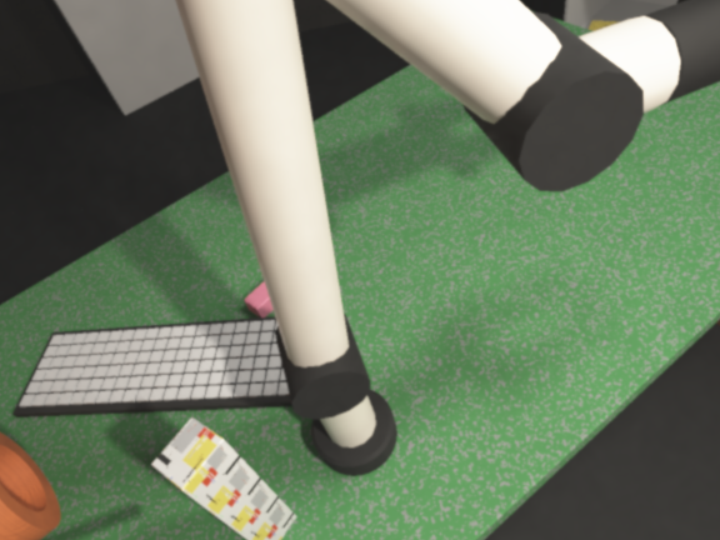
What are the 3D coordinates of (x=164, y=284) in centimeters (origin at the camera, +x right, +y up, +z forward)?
(-30.3, -2.2, 84.0)

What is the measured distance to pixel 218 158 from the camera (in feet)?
7.153

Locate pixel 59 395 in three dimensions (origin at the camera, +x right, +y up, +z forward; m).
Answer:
(-0.400, -0.167, 0.719)

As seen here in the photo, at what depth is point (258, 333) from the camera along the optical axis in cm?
72.1

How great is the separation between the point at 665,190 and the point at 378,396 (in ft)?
1.678

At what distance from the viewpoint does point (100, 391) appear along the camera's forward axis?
2.325 ft

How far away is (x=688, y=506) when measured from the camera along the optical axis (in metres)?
1.076

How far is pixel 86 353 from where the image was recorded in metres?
0.757

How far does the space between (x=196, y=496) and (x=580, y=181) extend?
13.98 inches

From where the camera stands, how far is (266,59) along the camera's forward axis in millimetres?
258

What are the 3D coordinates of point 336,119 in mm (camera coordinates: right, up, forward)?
(-44, 289, 1039)

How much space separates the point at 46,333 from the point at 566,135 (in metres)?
0.812

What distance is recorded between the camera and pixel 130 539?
1.945 ft

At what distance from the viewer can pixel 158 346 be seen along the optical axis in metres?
0.739

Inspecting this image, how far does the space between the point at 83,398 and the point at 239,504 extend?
1.156ft

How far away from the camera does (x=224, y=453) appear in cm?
42.7

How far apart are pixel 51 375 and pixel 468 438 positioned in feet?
1.849

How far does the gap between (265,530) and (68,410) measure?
1.134ft
